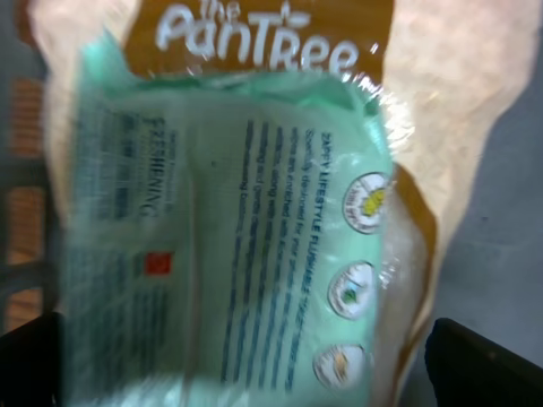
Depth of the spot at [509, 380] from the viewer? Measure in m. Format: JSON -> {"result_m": 0.070}
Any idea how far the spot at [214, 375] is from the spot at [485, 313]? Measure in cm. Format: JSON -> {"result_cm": 9.2}
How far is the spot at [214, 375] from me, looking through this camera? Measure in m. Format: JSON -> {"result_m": 0.082}
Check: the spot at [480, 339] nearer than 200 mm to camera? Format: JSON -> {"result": true}
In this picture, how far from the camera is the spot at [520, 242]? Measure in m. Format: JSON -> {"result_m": 0.119}
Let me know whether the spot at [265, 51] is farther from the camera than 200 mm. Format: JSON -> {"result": false}
